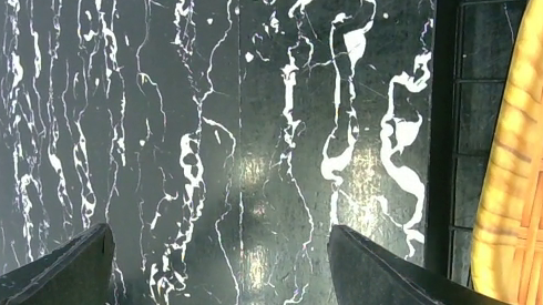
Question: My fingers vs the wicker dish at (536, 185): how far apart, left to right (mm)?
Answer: 121mm to the right

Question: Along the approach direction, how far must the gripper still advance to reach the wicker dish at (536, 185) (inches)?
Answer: 0.9in

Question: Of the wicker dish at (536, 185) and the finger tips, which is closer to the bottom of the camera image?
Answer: the finger tips

